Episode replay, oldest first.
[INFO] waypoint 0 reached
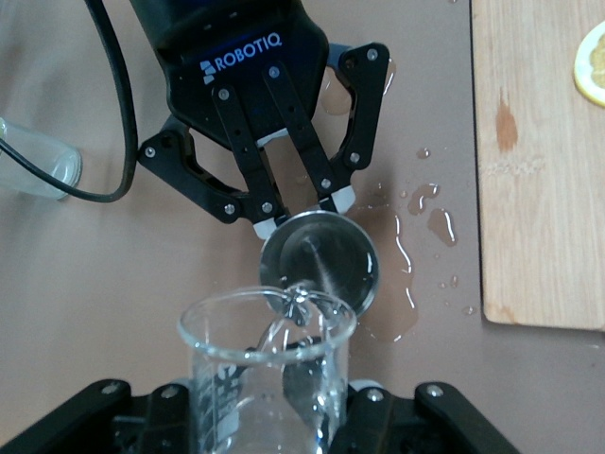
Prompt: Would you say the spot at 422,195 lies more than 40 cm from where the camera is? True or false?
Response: false

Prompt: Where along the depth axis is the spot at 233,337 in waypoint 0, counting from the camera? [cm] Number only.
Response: 15.2

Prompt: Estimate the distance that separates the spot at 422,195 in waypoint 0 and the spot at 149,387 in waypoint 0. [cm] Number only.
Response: 29.1

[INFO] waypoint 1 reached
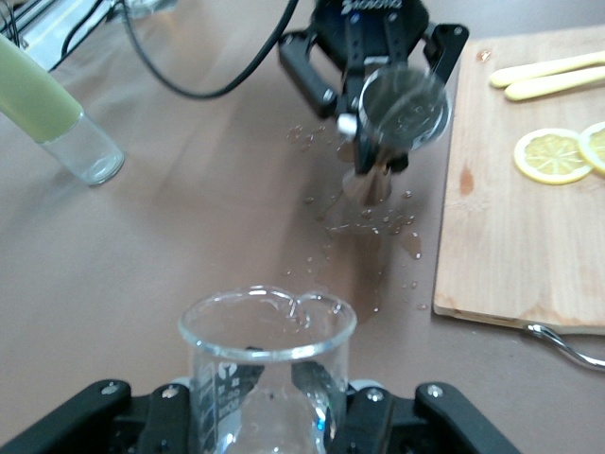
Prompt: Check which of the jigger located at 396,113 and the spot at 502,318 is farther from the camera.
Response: spot at 502,318

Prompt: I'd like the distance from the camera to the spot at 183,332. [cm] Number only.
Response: 19.1

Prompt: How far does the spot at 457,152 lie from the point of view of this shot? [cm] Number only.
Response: 33.8

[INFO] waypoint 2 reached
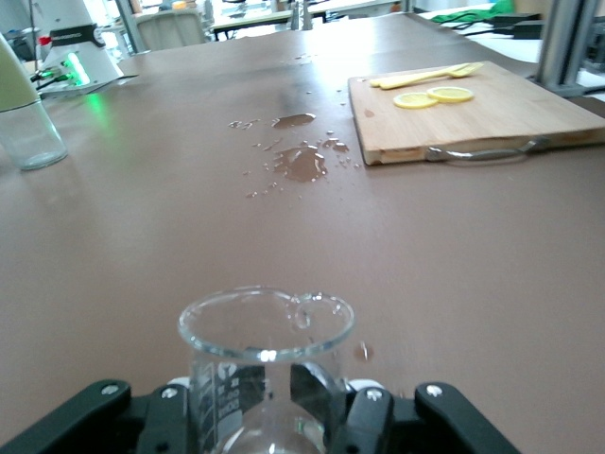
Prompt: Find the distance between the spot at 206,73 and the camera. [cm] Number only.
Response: 98.1

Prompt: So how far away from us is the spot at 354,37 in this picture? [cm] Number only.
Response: 115.9

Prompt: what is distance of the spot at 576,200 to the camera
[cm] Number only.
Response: 28.6

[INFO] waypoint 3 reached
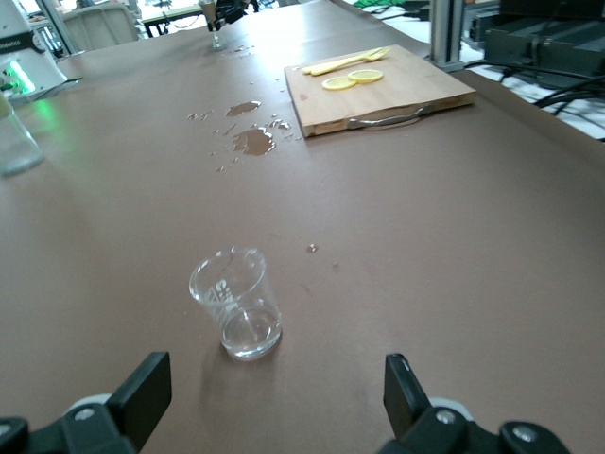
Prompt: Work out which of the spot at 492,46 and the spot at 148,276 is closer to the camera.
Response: spot at 148,276

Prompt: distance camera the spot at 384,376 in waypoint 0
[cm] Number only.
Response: 24.7

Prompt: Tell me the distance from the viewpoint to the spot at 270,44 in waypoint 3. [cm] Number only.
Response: 105.2

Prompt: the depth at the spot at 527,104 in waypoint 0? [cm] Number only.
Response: 22.5

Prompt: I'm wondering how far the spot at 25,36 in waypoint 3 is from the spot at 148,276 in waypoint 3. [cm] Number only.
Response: 105.6

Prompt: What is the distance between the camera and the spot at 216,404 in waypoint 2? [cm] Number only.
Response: 11.0

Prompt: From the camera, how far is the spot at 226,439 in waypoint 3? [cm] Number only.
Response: 20.4

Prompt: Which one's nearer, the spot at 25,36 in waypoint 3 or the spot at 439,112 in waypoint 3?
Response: spot at 439,112 in waypoint 3

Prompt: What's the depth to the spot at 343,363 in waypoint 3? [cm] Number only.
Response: 22.9

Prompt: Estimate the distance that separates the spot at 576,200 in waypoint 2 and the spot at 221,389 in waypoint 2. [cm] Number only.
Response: 30.4

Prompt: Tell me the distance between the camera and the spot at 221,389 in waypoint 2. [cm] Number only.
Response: 11.4

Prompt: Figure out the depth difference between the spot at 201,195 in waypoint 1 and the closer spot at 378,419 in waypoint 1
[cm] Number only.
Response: 33.7

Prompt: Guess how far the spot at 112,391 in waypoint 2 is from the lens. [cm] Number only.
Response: 10.1

